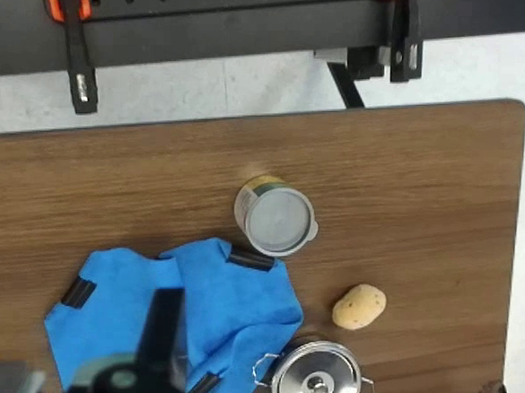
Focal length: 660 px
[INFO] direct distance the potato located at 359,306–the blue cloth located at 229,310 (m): 0.141
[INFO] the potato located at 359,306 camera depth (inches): 28.1
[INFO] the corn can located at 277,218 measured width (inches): 2.7
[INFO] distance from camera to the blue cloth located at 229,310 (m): 0.699
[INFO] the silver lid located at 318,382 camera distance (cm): 71.7
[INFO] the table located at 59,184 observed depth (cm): 62.6
